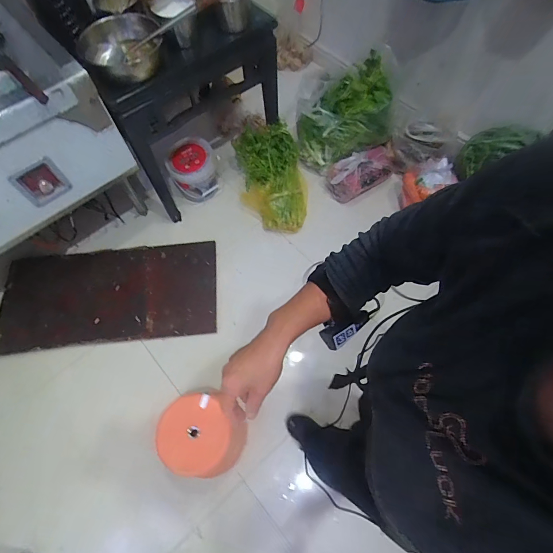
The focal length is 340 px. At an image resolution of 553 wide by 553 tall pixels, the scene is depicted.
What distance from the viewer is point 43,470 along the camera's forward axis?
1.38 metres

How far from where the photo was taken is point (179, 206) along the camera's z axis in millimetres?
1797

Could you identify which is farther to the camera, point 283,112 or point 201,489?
point 283,112

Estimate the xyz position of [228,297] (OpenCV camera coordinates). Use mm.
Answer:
(-228, 99, 1593)

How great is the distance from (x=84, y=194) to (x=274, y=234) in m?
0.85

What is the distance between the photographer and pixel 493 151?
1446 millimetres

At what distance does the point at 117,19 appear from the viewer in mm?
1126

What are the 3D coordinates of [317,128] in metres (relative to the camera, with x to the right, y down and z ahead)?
(0.198, -0.714, 1.629)

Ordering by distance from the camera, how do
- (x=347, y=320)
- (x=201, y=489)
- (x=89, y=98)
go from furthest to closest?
1. (x=201, y=489)
2. (x=89, y=98)
3. (x=347, y=320)

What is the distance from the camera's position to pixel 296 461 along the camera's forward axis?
130.6 cm

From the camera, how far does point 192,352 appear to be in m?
1.49

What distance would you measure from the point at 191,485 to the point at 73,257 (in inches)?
48.25

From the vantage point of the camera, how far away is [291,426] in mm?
1261

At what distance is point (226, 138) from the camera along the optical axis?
2051mm

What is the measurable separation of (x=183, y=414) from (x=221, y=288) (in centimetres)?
63.9

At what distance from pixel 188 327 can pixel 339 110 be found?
123.5 centimetres

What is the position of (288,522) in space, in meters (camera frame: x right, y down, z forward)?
(0.043, 0.895, 1.231)

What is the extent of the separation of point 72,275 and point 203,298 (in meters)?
0.69

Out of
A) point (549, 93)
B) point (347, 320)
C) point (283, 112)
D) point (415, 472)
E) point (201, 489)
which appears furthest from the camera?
point (283, 112)

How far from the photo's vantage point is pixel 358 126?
5.308 ft

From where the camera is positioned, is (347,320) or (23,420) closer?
(347,320)

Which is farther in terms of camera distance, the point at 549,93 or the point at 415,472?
the point at 549,93

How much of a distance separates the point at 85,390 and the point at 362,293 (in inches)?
64.29
